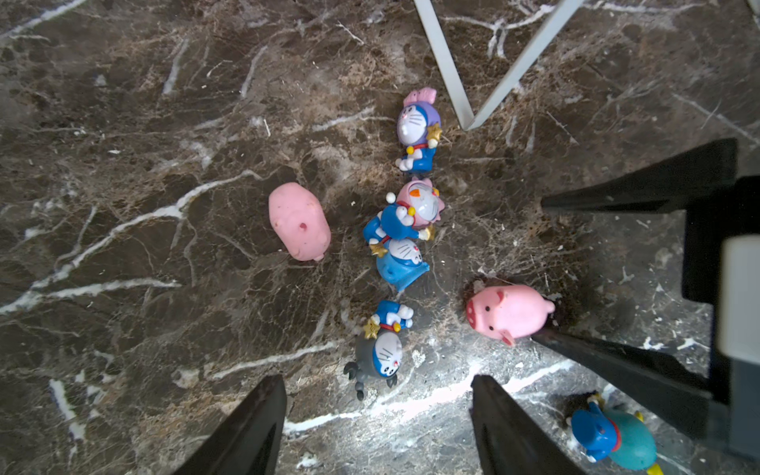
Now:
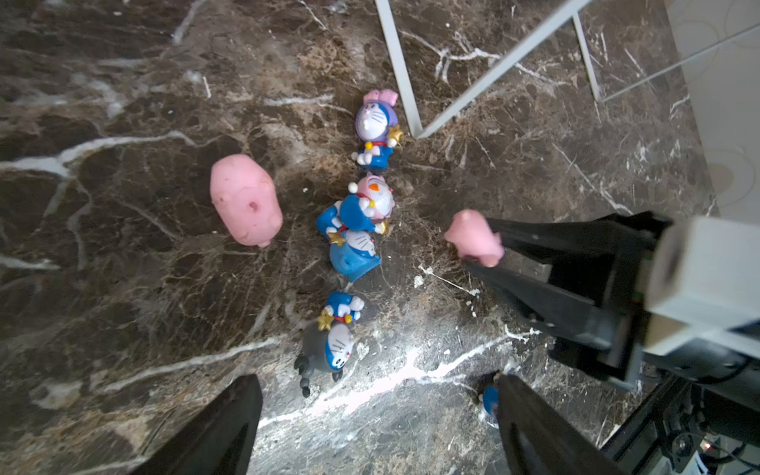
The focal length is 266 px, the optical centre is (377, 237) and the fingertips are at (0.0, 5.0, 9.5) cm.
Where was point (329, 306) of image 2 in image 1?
[376, 315]
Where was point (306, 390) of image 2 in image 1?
[360, 394]
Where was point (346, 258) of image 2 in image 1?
[389, 268]
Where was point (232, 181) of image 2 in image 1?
[283, 207]
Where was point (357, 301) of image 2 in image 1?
[405, 310]
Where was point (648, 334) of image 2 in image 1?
out of view
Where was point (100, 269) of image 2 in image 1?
[205, 285]
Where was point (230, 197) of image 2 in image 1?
[282, 221]
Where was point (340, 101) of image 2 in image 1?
[381, 111]
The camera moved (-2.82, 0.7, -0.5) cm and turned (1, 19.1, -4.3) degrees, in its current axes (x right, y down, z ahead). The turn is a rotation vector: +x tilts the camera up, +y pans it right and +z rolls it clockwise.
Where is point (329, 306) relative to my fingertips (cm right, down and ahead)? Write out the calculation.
Match in image 1: (376, 315)
Lens distortion: small
Without the rotation = (376, 315) rotated by (-1, -19.1, 4.3) degrees = (277, 321)
Parallax in x = 277 - 329 = -52 px
Pixels from centre = 277 - 377 = -100 px
Depth = (focal length × move right - pixels from centre × move ahead) / parallax = (266 × (-2.82) - (-100) × (-0.5)) / (-52) = (-750.12 - 50) / (-52) = -800.12 / (-52) = 15.4 cm
Right of the camera ≈ -2.7 cm
Down from the camera ≈ 3.8 cm
From the fingertips = (right, down, depth) - fingertips = (-2.7, 3.8, 15.4) - (0.0, 5.0, 9.5) = (-2.7, -1.2, 5.9) cm
Between the fingers? no
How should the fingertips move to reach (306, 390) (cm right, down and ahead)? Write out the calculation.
Match in image 1: (360, 394)
Lens distortion: small
Without the rotation = (360, 394) rotated by (-1, -19.1, 4.3) degrees = (251, 410)
Parallax in x = 251 - 306 = -55 px
Pixels from centre = 251 - 377 = -126 px
Depth = (focal length × move right - pixels from centre × move ahead) / parallax = (266 × (-2.82) - (-126) × (-0.5)) / (-55) = (-750.12 - 63) / (-55) = -813.12 / (-55) = 14.8 cm
Right of the camera ≈ -4.0 cm
Down from the camera ≈ 8.0 cm
From the fingertips = (right, down, depth) - fingertips = (-4.0, 8.0, 14.8) - (0.0, 5.0, 9.5) = (-4.0, 3.0, 5.3) cm
Between the fingers? no
